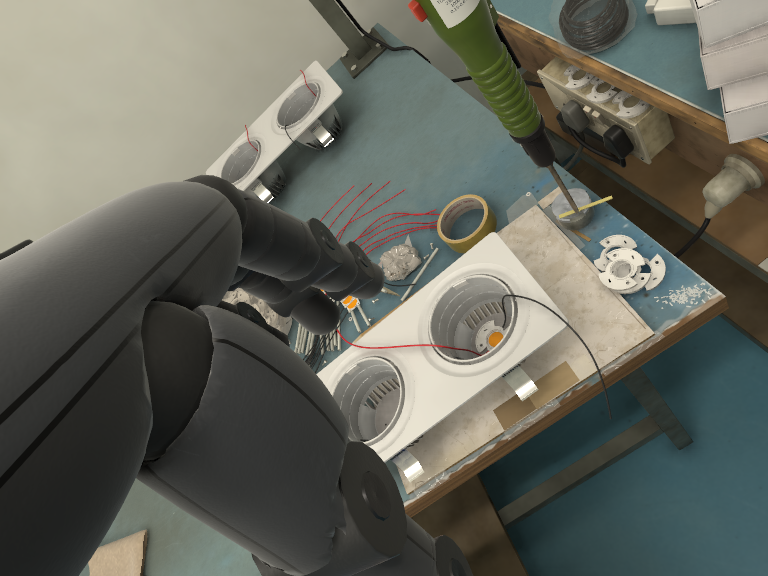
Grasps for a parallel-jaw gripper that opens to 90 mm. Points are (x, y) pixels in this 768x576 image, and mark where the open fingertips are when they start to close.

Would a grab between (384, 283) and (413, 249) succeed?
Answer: Yes

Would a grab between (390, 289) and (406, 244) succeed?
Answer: Yes

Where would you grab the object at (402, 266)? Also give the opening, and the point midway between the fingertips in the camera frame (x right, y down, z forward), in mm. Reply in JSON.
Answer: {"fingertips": [[386, 285], [415, 251]], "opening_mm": 55, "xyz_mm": [21, -24, 697]}

